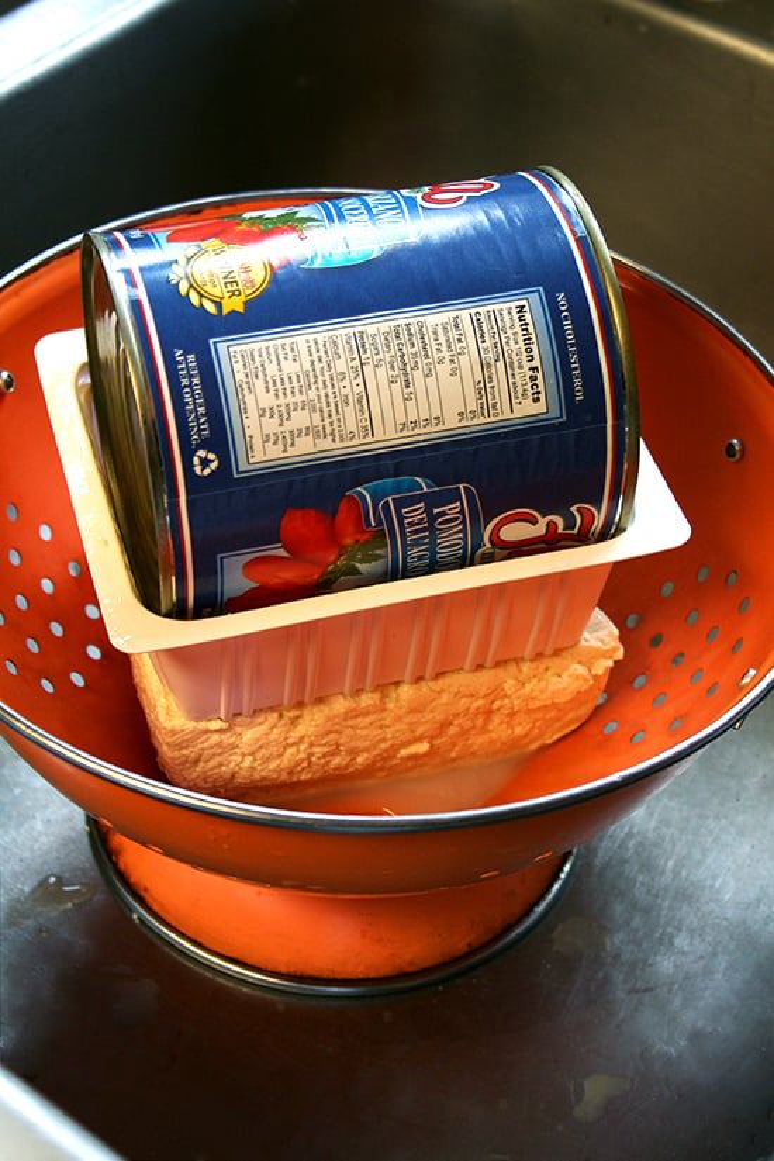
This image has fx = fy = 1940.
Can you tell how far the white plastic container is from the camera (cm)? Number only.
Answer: 46
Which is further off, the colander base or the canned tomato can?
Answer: colander base
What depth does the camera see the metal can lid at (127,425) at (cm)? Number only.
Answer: 44
